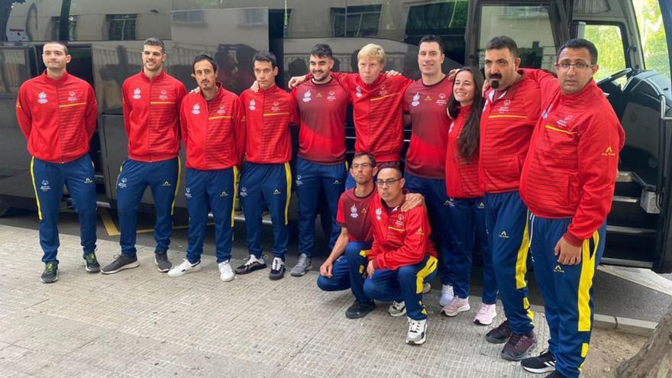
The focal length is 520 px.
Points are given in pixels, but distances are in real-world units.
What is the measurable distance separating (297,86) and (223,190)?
1.15 meters

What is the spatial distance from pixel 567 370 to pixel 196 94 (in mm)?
3616

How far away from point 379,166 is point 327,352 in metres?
1.53

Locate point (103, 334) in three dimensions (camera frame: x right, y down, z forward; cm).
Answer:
(-167, 104, 370)

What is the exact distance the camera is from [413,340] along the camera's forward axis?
137 inches

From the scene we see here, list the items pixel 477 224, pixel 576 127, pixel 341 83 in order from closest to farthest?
pixel 576 127 → pixel 477 224 → pixel 341 83

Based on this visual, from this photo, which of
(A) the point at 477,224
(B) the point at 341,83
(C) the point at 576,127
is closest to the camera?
(C) the point at 576,127

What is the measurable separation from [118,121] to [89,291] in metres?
2.14

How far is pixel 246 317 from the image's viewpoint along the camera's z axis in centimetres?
396

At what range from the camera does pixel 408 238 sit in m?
3.51

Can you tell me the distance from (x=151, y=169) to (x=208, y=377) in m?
2.30

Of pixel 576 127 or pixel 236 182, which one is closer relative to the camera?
pixel 576 127

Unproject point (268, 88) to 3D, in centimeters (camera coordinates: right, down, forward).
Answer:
(-60, -90, 460)

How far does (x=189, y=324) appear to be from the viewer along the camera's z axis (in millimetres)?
3840

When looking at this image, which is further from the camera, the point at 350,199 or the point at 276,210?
the point at 276,210

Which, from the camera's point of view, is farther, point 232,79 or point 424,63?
point 232,79

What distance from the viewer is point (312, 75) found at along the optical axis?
4.48m

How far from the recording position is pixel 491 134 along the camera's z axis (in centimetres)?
321

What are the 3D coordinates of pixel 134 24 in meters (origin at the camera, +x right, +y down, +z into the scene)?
(-2.18, -1.78, 5.58)

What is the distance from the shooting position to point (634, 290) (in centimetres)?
473

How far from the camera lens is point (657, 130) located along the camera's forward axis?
12.9 feet

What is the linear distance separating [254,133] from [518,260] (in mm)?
2546

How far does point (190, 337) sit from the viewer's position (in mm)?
3645
